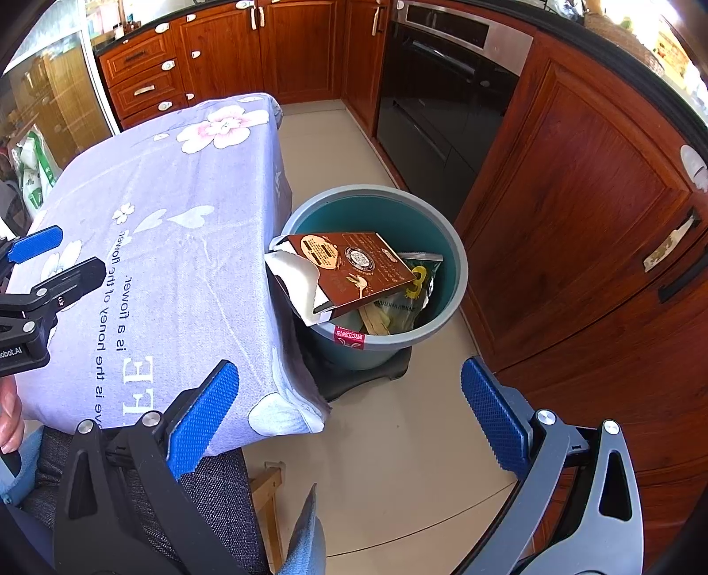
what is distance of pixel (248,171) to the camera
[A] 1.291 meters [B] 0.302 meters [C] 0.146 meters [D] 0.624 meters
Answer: [B] 0.302 meters
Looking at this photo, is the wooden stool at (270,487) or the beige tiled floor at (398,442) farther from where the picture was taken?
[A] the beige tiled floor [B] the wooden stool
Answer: [A] the beige tiled floor
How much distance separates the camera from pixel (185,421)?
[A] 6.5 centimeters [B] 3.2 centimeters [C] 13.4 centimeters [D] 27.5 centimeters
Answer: [A] 6.5 centimeters
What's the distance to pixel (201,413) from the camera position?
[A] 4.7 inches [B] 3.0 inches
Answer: [B] 3.0 inches
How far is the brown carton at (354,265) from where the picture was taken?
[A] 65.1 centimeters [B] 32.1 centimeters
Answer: [B] 32.1 centimeters
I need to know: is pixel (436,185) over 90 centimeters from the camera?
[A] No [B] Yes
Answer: [A] No
